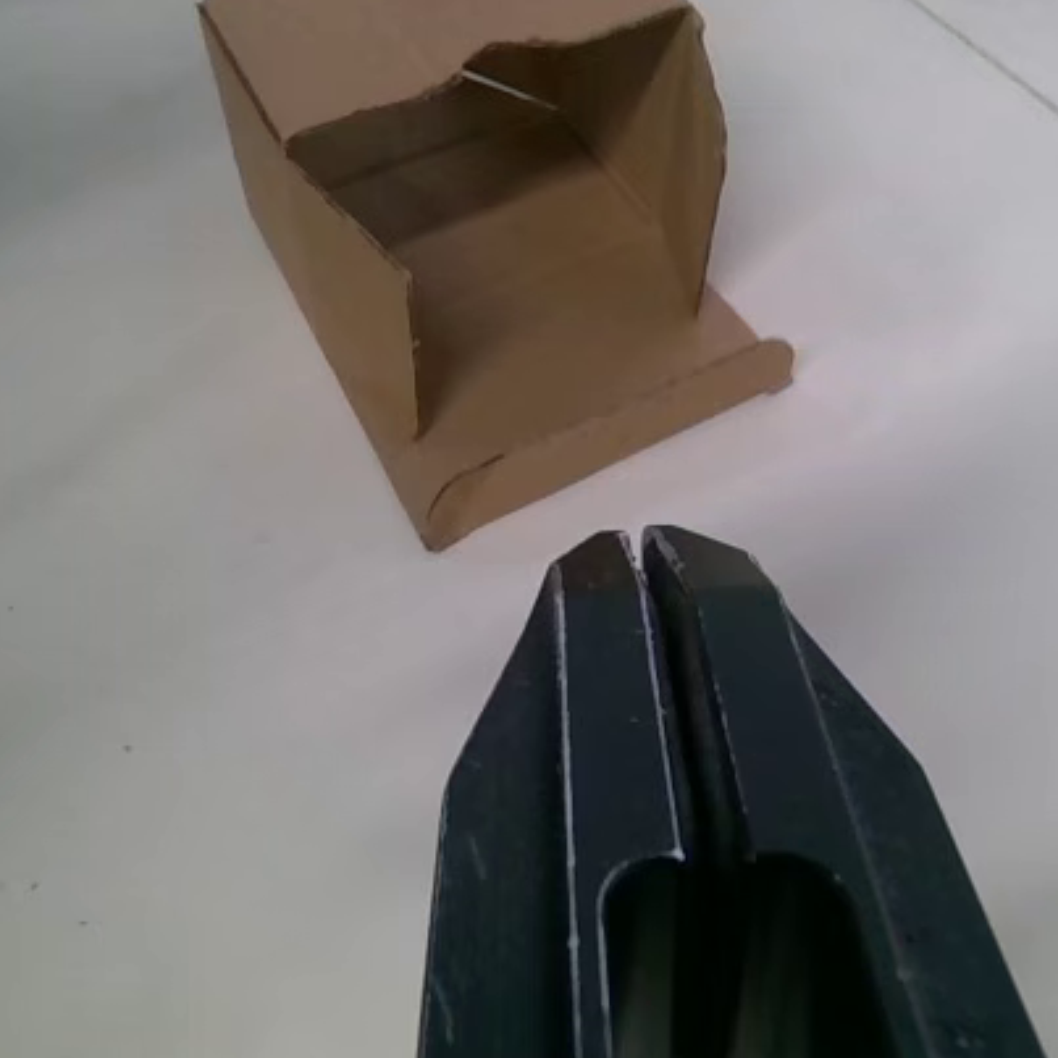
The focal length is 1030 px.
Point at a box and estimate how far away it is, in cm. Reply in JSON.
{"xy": [486, 200], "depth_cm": 29.3}
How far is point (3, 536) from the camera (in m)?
0.248
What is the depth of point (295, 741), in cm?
21.4
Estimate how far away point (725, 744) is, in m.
0.064
